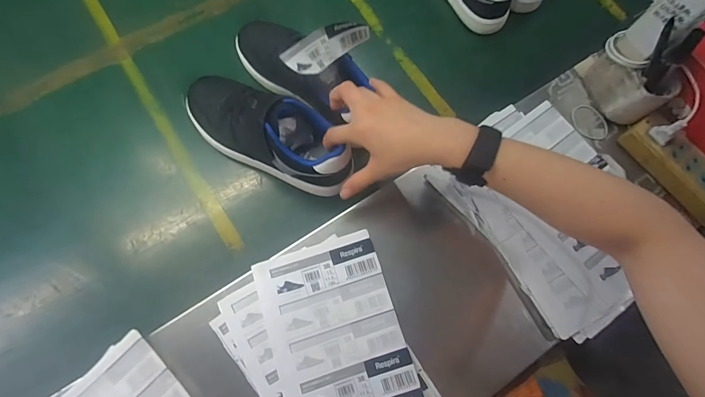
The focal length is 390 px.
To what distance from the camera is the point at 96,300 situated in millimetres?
475

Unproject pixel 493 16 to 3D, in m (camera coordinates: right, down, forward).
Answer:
(0.210, -0.271, 0.587)

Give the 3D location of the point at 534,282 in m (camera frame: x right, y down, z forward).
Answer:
(0.216, 0.100, 0.469)

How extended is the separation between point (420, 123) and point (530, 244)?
21.2 centimetres

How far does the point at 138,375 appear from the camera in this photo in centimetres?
42.1

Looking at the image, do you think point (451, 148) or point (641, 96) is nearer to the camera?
point (451, 148)

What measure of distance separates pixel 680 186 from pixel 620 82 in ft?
0.500

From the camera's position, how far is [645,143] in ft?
1.665

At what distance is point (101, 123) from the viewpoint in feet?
1.758

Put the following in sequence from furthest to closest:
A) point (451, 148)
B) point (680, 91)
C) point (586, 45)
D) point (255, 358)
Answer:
point (586, 45) → point (680, 91) → point (255, 358) → point (451, 148)

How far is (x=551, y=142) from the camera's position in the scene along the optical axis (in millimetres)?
507

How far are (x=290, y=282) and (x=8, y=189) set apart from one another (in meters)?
0.375

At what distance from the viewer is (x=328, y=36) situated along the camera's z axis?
0.470 m

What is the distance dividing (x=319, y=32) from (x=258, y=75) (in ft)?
0.441

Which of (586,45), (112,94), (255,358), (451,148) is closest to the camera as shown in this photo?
(451,148)

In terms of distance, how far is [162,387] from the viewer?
0.413 metres

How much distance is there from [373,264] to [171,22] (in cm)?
46.0

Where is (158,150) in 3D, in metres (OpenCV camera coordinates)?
(-0.259, -0.065, 0.527)

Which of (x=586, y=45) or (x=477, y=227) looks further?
(x=586, y=45)

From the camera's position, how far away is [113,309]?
474mm

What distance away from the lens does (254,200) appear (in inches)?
20.28

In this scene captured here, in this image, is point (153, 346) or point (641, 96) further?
point (641, 96)

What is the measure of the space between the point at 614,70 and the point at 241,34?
0.500 m
